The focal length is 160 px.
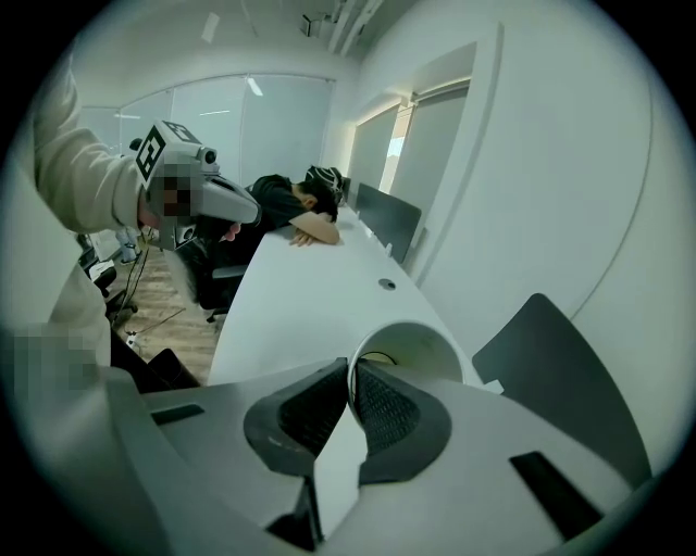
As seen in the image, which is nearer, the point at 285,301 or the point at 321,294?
the point at 285,301

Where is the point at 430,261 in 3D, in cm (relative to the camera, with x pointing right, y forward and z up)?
(31.3, 61.8, 7.8)

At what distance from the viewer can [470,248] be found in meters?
0.458

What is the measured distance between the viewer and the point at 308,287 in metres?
0.494

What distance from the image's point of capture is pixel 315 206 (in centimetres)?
81.1

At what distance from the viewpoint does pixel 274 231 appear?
2.529ft

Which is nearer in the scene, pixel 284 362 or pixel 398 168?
pixel 284 362

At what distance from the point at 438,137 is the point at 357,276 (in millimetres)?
940

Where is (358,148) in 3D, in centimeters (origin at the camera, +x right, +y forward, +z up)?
(8.9, 177.1, 169.3)

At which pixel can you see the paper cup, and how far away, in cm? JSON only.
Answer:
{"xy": [419, 345], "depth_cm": 12.0}

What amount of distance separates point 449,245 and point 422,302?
0.750ft

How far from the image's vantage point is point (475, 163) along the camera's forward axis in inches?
15.36

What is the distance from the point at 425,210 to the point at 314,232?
2.123ft

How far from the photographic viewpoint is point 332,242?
74.6 centimetres

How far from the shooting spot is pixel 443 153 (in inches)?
27.19

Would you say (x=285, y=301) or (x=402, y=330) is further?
(x=285, y=301)

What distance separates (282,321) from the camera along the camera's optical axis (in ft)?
1.233

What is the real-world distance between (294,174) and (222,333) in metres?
2.467
